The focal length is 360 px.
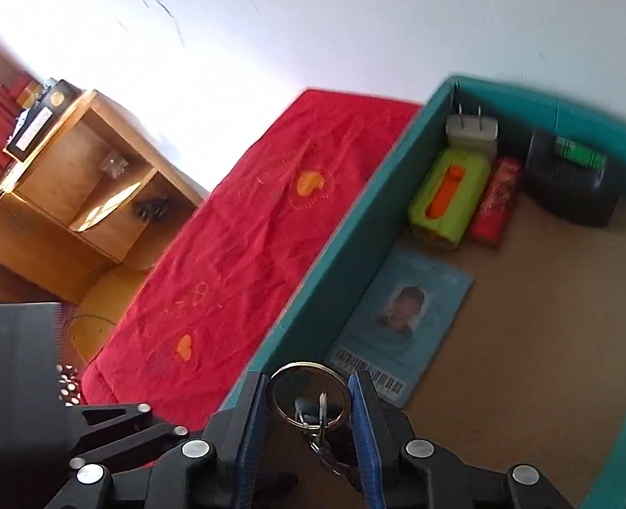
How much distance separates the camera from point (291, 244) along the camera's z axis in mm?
257

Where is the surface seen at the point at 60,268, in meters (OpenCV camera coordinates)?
(-1.373, 0.036, 1.584)

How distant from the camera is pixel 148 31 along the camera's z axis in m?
0.410

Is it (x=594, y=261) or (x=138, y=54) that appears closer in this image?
(x=594, y=261)

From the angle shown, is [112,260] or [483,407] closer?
[483,407]

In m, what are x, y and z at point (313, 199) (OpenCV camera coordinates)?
(0.001, -0.042, 0.271)

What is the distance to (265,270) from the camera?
0.256 meters

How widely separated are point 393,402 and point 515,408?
0.066 metres

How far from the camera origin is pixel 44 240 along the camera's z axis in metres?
1.432

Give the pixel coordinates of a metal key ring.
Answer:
(309, 394)

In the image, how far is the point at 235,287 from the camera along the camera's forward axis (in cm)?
25.9

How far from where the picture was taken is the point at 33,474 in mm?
67

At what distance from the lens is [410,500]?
0.061 metres

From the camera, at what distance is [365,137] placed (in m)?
0.283

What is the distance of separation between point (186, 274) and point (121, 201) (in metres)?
1.045

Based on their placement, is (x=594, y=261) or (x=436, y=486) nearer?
(x=436, y=486)

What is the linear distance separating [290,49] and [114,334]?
326 millimetres

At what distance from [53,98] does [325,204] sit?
1.257m
